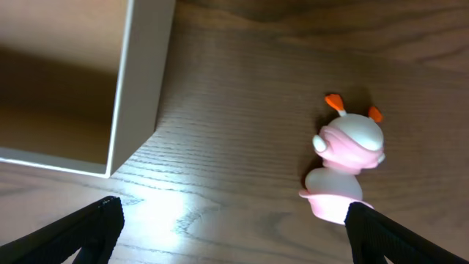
**What forward distance along the gripper's axis separates the fingertips from the pink toy near <344, 158>? Roughly is fine.**
About 11cm.

**What direction, left or right, puts the gripper in line with the pink toy near <344, 158>?**
Right.

